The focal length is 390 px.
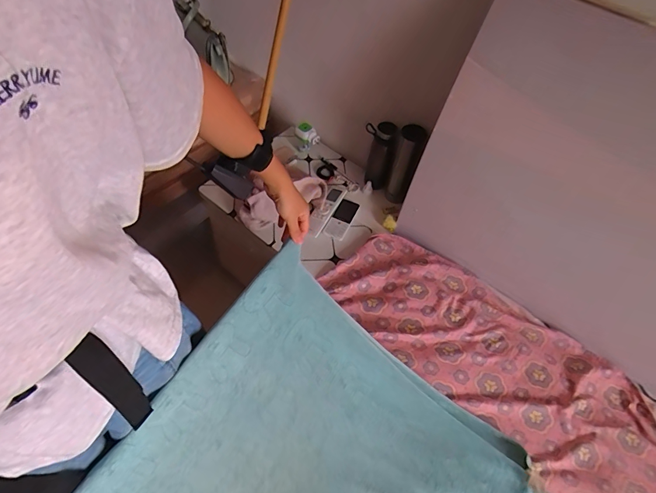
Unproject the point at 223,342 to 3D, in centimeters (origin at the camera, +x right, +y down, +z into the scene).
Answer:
(-17.0, 15.5, 63.2)

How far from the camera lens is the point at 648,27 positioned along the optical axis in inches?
21.50

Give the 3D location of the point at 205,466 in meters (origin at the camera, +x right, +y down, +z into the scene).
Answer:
(-0.195, 0.350, 0.621)

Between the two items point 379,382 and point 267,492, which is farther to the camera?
point 379,382

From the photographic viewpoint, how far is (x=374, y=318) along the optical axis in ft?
2.848

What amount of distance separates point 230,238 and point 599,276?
99.0cm

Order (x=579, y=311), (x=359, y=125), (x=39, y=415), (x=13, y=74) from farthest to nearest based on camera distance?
(x=359, y=125), (x=579, y=311), (x=39, y=415), (x=13, y=74)

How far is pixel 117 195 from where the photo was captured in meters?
0.342

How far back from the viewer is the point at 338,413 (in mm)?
707

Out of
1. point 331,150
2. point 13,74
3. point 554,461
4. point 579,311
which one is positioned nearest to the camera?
point 13,74

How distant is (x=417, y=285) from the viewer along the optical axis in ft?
2.929

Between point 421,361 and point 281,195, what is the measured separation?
1.486ft

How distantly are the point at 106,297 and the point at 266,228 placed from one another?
0.696 metres

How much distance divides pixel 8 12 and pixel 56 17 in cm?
2.2

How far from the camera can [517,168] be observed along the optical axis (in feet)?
2.460

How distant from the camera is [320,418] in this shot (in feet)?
2.287

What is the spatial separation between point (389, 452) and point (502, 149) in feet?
1.962

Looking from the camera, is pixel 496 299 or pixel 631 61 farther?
pixel 496 299

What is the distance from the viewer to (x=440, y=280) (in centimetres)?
91.9

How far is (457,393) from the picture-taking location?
2.519 ft

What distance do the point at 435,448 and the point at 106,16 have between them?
76.7cm

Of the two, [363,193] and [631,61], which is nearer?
[631,61]

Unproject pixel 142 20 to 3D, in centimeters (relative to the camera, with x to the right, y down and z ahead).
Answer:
(-11.7, -14.2, 24.6)
